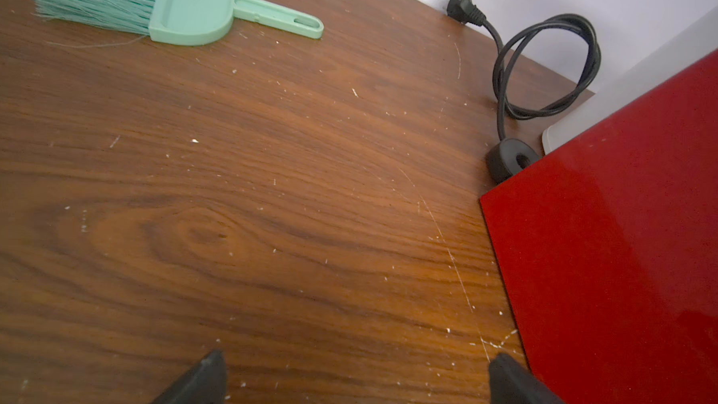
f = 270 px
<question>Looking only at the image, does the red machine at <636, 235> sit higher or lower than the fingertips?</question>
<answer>higher</answer>
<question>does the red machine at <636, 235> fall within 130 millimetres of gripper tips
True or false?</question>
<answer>false</answer>
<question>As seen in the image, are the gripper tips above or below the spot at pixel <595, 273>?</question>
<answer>below</answer>
